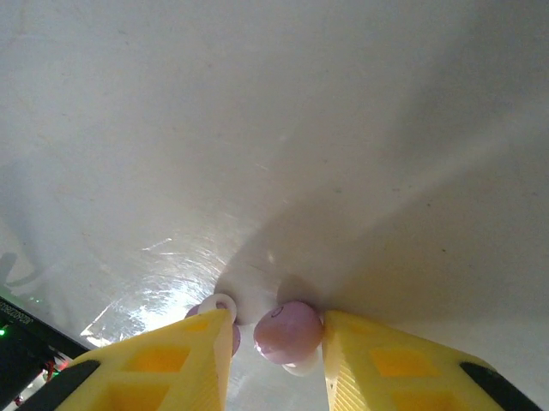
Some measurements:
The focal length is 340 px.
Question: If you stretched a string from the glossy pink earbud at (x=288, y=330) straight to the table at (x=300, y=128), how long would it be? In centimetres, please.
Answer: 5.2

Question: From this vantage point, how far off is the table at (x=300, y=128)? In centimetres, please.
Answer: 6.3

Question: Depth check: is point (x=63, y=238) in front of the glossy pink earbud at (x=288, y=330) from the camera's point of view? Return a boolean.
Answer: false

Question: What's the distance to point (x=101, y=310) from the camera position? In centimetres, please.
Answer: 18.2

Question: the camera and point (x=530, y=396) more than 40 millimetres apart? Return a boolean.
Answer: true

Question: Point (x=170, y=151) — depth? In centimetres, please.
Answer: 8.3

